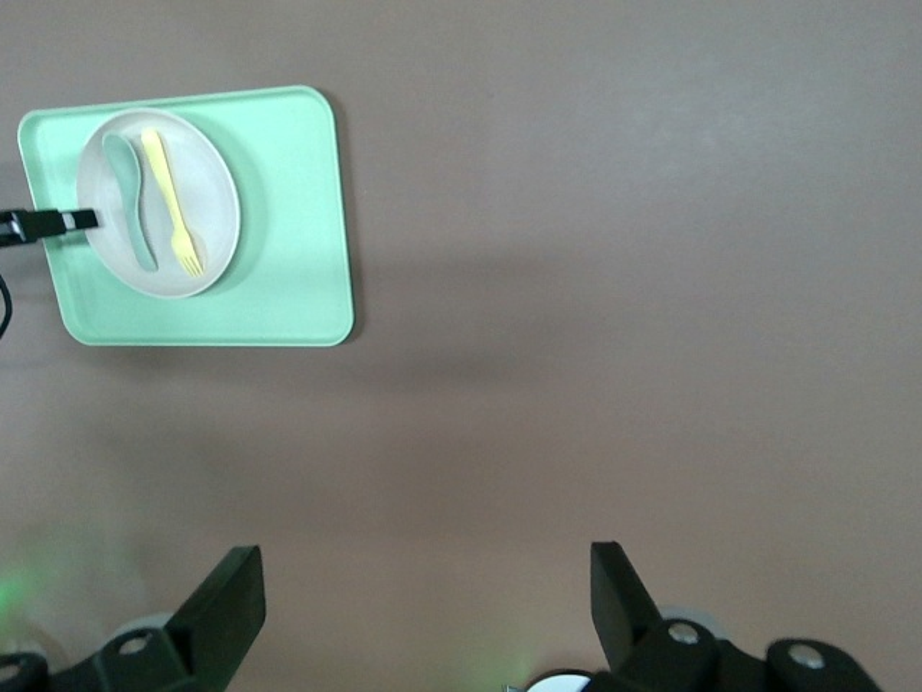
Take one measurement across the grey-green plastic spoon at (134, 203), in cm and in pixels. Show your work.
Real size: about 14.7 cm
Opposite edges: (114, 132), (154, 269)
Size in the image = sqrt((154 - 114)^2 + (269 - 132)^2) = 143 px
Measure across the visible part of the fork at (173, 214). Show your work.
Real size: about 15.8 cm
Opposite edges: (146, 129), (193, 275)
Size in the image = sqrt((193 - 146)^2 + (275 - 129)^2) = 153 px
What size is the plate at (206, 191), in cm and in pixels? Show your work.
Real size: about 20.0 cm
Opposite edges: (135, 108), (182, 297)
Size in the image = sqrt((182 - 135)^2 + (297 - 108)^2) = 195 px
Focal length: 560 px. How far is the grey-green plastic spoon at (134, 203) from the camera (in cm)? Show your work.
Depth = focal length * real size / size in the image = 560 * 14.7 / 143 = 57.6 cm
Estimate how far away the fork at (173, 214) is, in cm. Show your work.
Depth = focal length * real size / size in the image = 560 * 15.8 / 153 = 57.8 cm
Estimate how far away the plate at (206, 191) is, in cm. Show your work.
Depth = focal length * real size / size in the image = 560 * 20.0 / 195 = 57.4 cm
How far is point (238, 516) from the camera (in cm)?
72.1
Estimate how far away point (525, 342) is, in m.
0.58
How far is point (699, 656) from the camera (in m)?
0.10
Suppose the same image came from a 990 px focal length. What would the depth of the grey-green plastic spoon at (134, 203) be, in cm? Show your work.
Depth = focal length * real size / size in the image = 990 * 14.7 / 143 = 101.8 cm
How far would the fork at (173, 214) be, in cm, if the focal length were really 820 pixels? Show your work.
Depth = focal length * real size / size in the image = 820 * 15.8 / 153 = 84.7 cm
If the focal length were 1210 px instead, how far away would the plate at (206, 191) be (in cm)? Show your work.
Depth = focal length * real size / size in the image = 1210 * 20.0 / 195 = 124.1 cm
